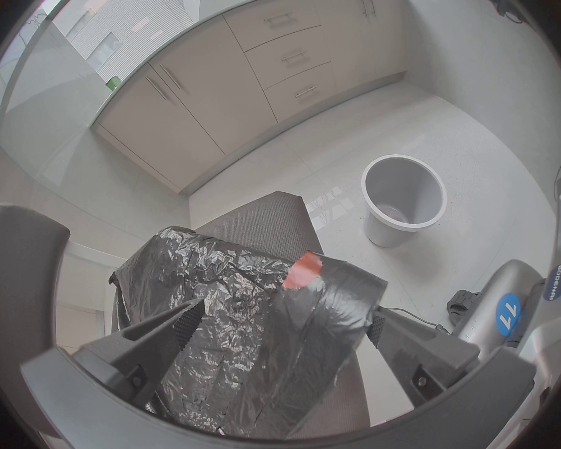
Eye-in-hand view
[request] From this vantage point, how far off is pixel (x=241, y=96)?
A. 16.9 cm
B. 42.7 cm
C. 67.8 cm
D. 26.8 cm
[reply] C
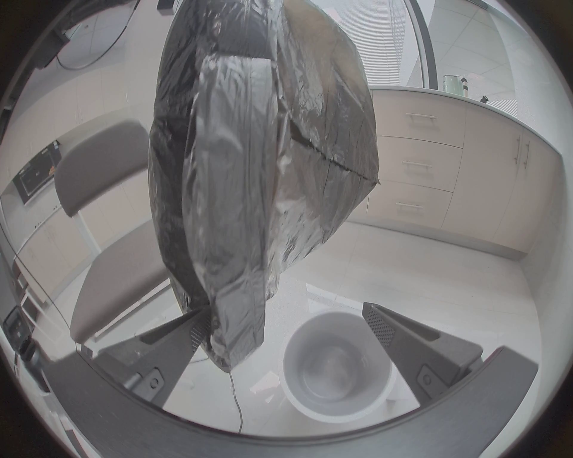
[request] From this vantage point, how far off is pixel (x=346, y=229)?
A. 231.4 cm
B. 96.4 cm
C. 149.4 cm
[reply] B
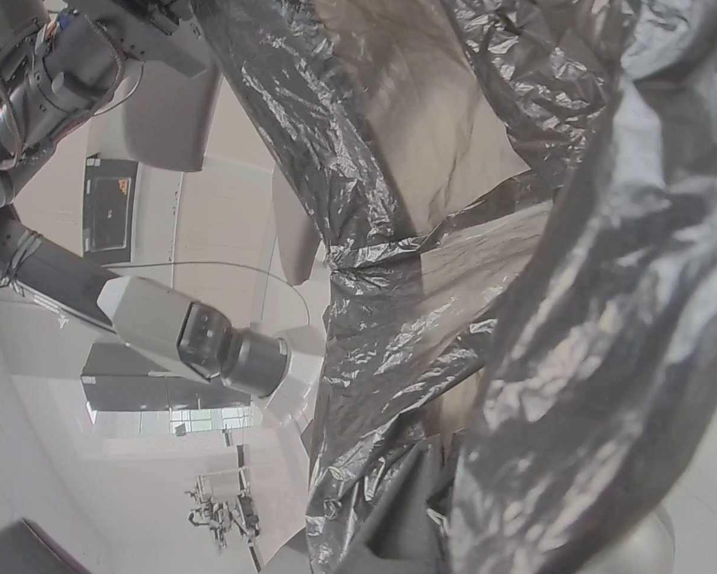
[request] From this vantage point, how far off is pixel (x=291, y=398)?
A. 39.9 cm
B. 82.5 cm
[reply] A
